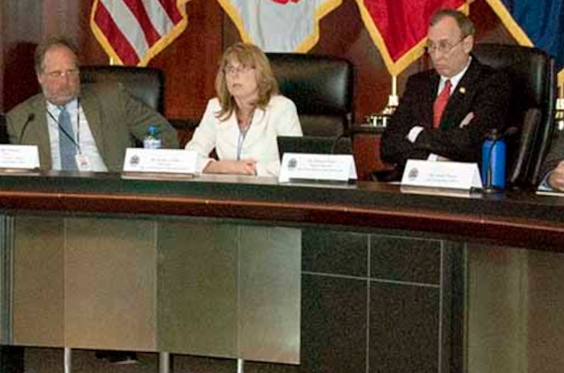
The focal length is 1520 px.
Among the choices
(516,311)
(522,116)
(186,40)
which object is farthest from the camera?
(186,40)

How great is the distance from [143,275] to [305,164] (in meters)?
0.63

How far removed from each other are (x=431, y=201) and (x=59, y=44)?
173 centimetres

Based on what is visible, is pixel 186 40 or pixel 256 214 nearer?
pixel 256 214

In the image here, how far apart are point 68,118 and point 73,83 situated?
16 cm

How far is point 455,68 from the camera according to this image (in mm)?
5164

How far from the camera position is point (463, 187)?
4.49m

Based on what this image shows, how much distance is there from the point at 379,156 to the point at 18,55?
1925 millimetres

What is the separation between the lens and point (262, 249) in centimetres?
476

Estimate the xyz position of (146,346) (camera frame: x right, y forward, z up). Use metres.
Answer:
(-0.43, 4.89, -0.51)

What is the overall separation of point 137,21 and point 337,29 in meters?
0.93

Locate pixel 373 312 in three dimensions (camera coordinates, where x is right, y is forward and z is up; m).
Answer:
(0.27, 4.51, -0.37)

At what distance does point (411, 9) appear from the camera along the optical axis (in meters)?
6.52

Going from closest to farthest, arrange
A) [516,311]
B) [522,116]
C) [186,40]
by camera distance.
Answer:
1. [516,311]
2. [522,116]
3. [186,40]

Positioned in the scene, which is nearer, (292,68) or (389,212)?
(389,212)

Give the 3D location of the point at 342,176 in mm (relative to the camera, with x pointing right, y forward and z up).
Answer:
(187, 4731, 33)

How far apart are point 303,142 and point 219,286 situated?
573mm

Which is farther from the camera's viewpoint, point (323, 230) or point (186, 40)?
point (186, 40)

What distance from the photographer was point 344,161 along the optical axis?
15.6 ft

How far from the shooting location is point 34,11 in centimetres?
746

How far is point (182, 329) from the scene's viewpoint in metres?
4.84

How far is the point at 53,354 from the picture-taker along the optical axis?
5521mm

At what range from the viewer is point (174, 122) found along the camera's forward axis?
288 inches
